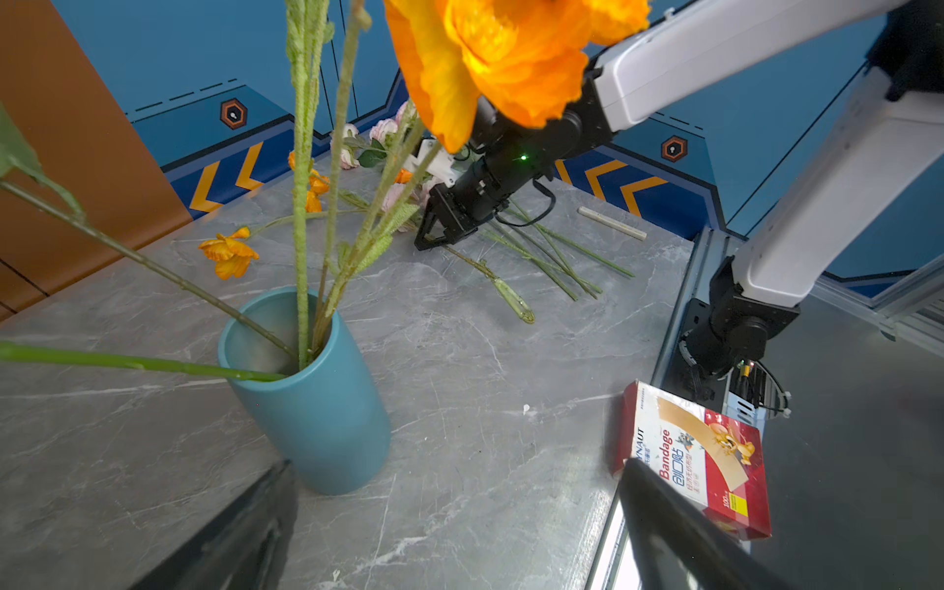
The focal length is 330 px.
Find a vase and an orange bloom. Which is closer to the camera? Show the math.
Vase: pixel (319, 412), depth ≈ 21.5 cm
Orange bloom: pixel (224, 250), depth ≈ 49.0 cm
Compare the depths: 21.5 < 49.0
Closer to the camera: vase
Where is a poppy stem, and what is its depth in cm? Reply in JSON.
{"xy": [119, 247], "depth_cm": 17.1}
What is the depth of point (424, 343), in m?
0.454
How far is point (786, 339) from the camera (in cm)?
51.3
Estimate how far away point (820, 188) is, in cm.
27.6
